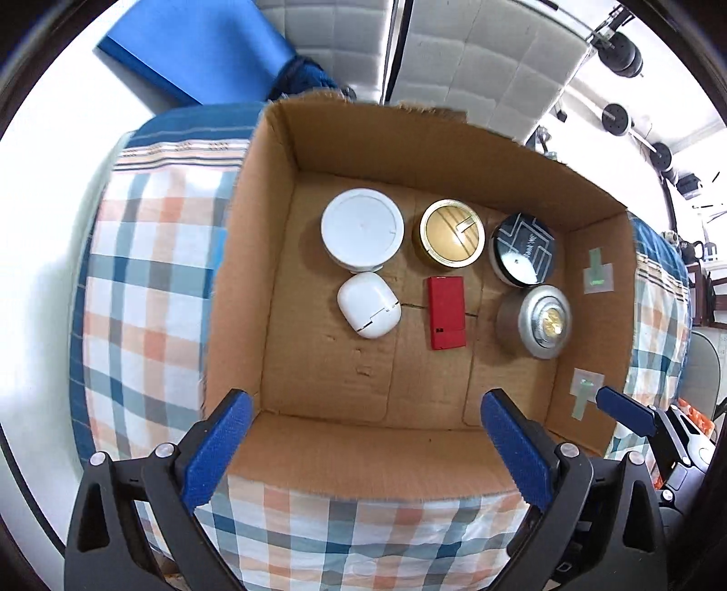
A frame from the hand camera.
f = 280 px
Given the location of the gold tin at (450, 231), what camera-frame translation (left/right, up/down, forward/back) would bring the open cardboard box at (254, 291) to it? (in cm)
15.4 to the right / 5.4 up / 3.6 forward

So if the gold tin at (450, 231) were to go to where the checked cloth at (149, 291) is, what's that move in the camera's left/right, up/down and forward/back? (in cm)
29.9 to the left / 4.9 down / 0.1 forward

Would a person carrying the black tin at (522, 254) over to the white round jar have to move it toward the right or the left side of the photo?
left

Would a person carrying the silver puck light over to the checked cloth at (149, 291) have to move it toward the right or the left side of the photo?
left

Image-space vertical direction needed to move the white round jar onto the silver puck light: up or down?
down

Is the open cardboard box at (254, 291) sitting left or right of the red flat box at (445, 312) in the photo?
left

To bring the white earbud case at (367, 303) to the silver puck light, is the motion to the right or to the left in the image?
right

